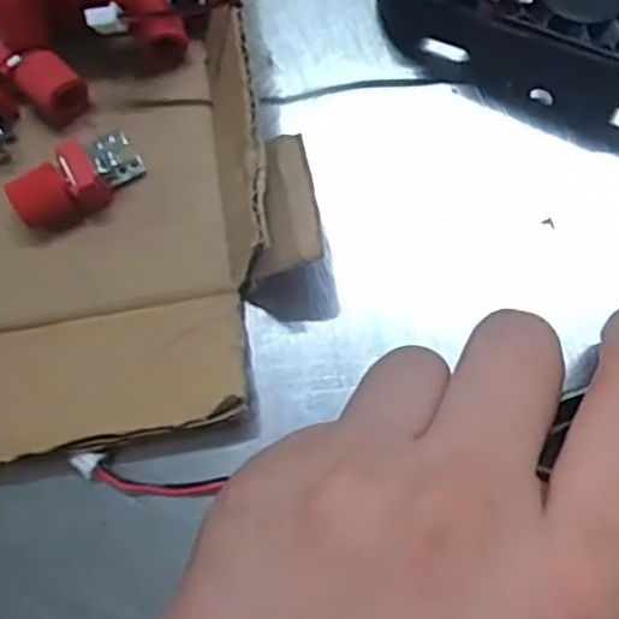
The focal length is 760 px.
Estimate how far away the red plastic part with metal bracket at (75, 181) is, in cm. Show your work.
Opposite edges: (20, 220), (130, 143)
True size ~ 3.6 cm
Size in the image = sqrt((130 - 20)**2 + (220 - 143)**2) = 134 px
Distance from the camera = focal length * true size / size in the image = 760 * 3.6 / 134 = 20.4 cm
